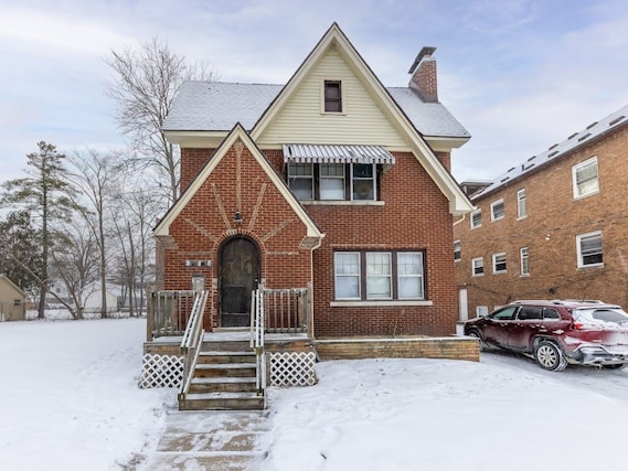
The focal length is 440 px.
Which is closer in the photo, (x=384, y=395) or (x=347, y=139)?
(x=384, y=395)

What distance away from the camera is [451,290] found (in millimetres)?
12982

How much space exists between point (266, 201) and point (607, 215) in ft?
45.9

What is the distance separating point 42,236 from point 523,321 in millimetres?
42877

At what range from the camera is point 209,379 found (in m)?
8.10

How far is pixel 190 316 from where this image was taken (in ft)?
31.9

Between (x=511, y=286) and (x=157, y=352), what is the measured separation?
65.3 ft

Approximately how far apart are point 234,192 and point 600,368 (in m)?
10.3

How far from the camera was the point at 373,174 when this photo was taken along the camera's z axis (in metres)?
13.1

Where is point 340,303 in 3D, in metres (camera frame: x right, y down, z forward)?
(0.75, 1.95, 12.65)

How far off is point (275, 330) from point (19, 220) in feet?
144

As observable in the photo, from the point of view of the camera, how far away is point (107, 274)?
186 feet

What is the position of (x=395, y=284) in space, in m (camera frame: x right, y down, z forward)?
(2.37, 1.41, 12.89)

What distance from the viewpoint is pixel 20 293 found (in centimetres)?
4340

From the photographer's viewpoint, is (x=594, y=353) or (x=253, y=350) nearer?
(x=253, y=350)

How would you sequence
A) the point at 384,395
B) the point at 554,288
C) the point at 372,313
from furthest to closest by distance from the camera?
1. the point at 554,288
2. the point at 372,313
3. the point at 384,395

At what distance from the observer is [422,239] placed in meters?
13.0

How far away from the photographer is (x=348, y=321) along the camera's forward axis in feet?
41.4

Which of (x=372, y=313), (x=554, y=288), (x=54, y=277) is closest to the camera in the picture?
(x=372, y=313)

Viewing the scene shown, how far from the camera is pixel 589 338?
10.4 m

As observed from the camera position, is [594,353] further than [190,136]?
No

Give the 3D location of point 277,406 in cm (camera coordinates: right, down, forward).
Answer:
(-63, 294, 762)

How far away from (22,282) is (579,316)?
172 ft
